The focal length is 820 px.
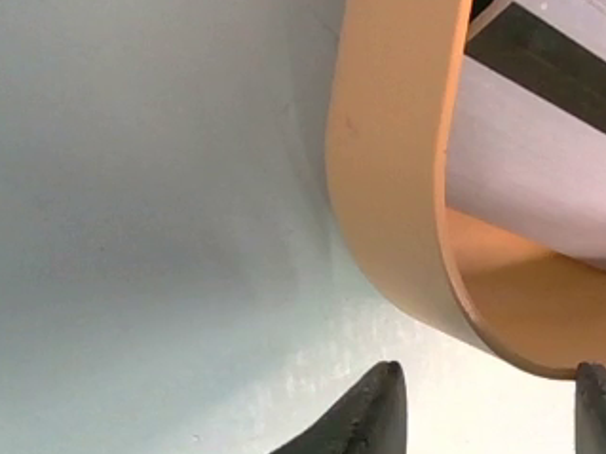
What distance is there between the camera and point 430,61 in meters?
0.12

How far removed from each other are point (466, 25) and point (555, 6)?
16 mm

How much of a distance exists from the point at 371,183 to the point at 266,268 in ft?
0.11

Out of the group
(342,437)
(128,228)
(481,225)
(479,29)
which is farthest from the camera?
(481,225)

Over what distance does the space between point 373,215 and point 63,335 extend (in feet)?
0.18

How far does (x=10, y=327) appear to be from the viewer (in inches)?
5.54

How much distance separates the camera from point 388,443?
0.12 metres

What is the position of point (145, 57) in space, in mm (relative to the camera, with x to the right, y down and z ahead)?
(-24, -27, 144)

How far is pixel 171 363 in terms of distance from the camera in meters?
0.15

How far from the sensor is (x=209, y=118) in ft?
0.49

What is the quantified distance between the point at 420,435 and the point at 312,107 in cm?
7.6

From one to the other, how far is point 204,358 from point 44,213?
3.7cm

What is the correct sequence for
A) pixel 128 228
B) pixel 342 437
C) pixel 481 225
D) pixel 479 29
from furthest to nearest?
pixel 481 225, pixel 128 228, pixel 479 29, pixel 342 437

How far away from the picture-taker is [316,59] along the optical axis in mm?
157

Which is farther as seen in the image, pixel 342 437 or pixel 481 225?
pixel 481 225

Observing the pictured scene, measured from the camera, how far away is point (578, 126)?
0.457 ft

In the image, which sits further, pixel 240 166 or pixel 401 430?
pixel 240 166

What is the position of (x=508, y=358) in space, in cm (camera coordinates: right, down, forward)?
(3.4, 2.2, 13.0)

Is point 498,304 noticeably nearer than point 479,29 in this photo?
No

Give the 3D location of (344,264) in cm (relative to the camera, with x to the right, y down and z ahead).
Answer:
(0.9, 0.8, 16.6)

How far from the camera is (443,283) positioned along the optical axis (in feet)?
0.41

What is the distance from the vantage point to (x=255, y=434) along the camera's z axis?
6.38 inches

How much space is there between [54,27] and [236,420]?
7.4 centimetres
